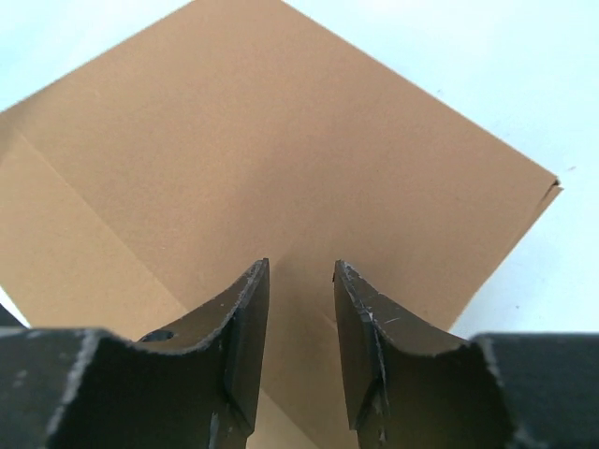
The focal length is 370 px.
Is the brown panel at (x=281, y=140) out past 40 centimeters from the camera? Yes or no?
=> No.
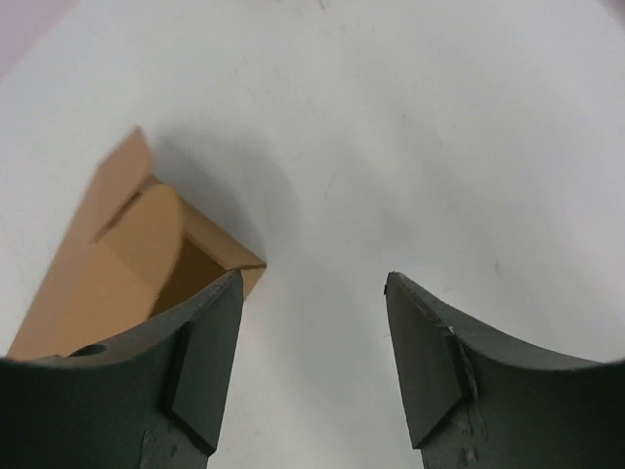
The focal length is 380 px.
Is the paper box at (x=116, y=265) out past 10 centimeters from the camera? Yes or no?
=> Yes.
